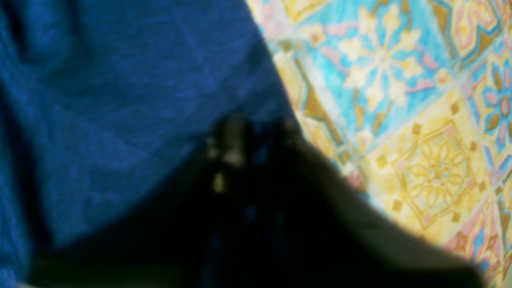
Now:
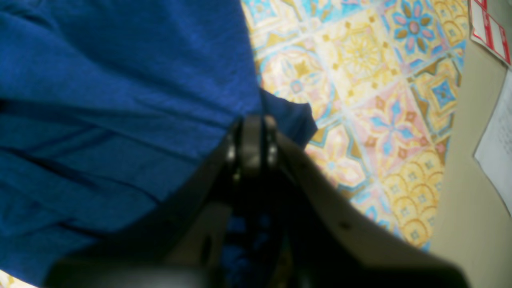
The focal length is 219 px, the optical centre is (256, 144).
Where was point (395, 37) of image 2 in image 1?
[486, 130]
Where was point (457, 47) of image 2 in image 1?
out of view
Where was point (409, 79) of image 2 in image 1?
[497, 190]
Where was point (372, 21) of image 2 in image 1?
[455, 111]
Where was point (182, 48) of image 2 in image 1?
out of view
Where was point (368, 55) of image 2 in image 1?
[447, 172]
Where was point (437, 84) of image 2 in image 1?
out of view
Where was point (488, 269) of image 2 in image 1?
out of view
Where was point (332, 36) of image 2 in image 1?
[394, 156]
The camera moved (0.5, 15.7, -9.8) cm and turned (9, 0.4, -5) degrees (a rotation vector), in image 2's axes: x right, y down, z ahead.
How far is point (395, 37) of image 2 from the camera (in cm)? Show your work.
Same point in image 1: (486, 130)
Lens distortion: small
With the camera's turn undone = (486, 130) rotated by (-9, -0.4, 5) degrees = (484, 185)
Disparity in y = 185 - 37 = 148 px
Pixels from centre = 185 - 144 = 41 px
Depth = (focal length * move down - pixels from centre * move ahead) / disparity = (219 * 15.7 - 41 * (-9.8)) / 148 = (3438.3 - (-401.8)) / 148 = 3840.1 / 148 = 25.9 cm
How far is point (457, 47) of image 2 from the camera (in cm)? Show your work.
Same point in image 1: out of view, so can't triangulate
Depth by eye: about 28.4 cm
